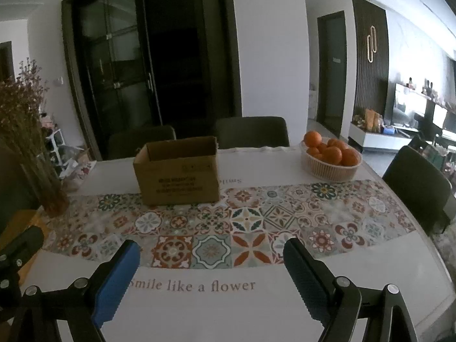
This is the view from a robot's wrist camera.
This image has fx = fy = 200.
[request] Edge to edge, how wide is the cardboard box at (174, 171)? (in m) Round it.
[reply] roughly 0.23 m
[request] Tell me how far into the scene the cardboard box at (174, 171) sits, measured from the camera. (in m) Round it.
[reply] roughly 0.53 m
